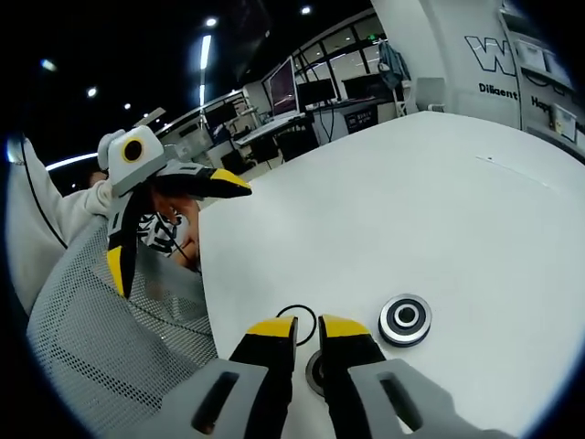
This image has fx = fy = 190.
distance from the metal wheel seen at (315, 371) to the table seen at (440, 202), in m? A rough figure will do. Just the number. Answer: 0.25
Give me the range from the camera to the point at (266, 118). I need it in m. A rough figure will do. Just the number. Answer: 4.50
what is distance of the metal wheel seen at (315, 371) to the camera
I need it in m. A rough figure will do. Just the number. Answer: 0.11
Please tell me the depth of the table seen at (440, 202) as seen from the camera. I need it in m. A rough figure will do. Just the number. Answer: 0.22
